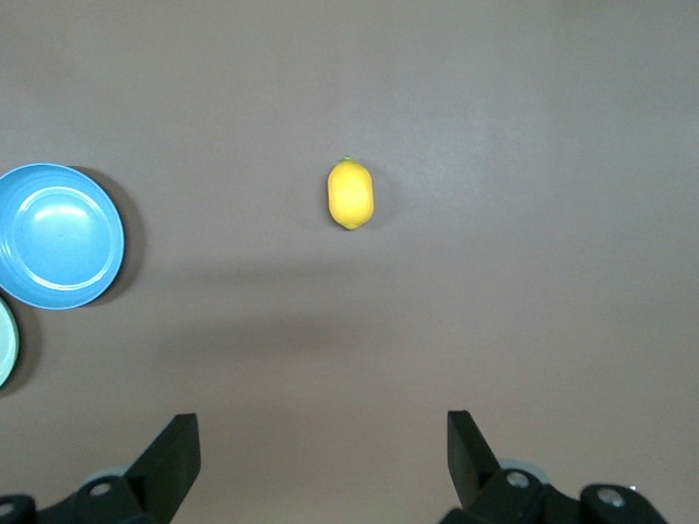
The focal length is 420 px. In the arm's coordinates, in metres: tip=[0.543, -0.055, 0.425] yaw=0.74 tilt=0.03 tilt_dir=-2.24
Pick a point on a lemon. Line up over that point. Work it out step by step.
Lemon: pixel (351, 188)
Where the gripper would land: (351, 268)
Error right in the picture ~ 0.003 m
Error up in the picture ~ 0.108 m
Picture right, in the arm's axes = (cos(yaw), sin(yaw)) = (cos(0.74), sin(0.74)) = (0.738, 0.674)
Picture up, in the arm's axes = (-sin(yaw), cos(yaw)) = (-0.674, 0.738)
Move = error right * picture right + error up * picture up = 0.003 * (0.738, 0.674) + 0.108 * (-0.674, 0.738) = (-0.071, 0.082) m
New position = tip + move = (0.543, -0.055) + (-0.071, 0.082) = (0.472, 0.027) m
Distance to move = sqrt((-0.071)**2 + 0.082**2) = 0.108 m
Lined up to begin with (within 0.02 m)? 0.108 >= 0.02, so no
